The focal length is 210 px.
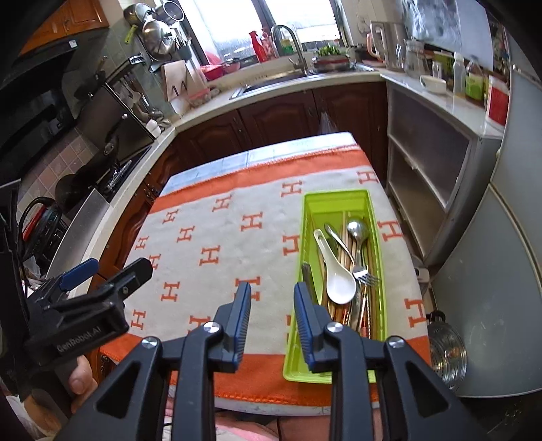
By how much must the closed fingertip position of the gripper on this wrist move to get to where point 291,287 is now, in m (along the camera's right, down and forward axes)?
(0.029, 0.047, 0.183)

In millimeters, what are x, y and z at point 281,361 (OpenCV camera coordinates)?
(13, 173, 244)

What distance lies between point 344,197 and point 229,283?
253mm

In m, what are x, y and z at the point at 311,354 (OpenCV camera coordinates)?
(0.015, 0.047, 0.070)

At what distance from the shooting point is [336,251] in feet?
1.013

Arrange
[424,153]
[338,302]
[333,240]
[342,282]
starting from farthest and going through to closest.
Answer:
[424,153] → [333,240] → [342,282] → [338,302]

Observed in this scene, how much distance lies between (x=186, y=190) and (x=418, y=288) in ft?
2.096

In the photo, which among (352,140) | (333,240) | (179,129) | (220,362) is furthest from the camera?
(179,129)

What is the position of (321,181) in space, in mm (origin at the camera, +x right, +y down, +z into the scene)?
(110, -114, 439)

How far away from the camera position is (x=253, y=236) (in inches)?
15.75

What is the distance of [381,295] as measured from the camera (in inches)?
8.79

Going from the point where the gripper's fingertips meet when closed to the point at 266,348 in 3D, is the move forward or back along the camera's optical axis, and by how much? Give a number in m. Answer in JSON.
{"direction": "forward", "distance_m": 0.132}

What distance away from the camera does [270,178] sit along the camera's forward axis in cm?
49.8

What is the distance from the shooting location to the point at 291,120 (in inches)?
35.41

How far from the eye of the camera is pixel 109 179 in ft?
2.355

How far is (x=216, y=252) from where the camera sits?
15.81 inches

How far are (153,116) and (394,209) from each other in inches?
60.79

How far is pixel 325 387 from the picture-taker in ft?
0.668

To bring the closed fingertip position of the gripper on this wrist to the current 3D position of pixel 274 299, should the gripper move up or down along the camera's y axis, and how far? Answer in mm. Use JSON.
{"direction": "down", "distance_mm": 64}

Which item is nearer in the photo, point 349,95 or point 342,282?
point 342,282

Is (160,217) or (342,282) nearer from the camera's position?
(342,282)

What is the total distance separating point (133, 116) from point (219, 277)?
36.07 inches

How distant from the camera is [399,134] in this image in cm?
74.1

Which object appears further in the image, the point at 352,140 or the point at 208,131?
the point at 208,131

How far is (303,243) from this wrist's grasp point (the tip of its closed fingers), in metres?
0.185

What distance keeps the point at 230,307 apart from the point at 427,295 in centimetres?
100.6

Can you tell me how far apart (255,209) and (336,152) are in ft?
0.858
